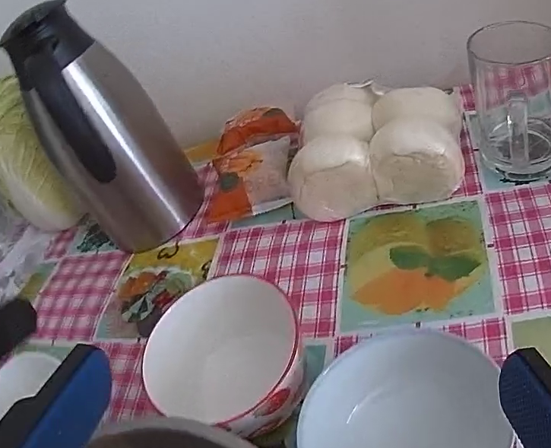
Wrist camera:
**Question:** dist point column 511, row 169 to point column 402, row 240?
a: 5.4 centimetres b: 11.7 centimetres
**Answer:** b

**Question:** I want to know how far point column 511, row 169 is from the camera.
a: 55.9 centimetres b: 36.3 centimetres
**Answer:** b

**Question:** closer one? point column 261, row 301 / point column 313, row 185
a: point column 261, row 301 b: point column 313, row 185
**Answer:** a

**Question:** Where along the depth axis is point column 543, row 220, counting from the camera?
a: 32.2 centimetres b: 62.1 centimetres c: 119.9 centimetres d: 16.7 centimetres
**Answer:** a

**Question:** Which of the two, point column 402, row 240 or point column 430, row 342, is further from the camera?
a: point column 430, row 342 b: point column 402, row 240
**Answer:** b

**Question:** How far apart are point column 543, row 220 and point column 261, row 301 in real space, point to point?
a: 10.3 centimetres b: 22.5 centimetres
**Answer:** b

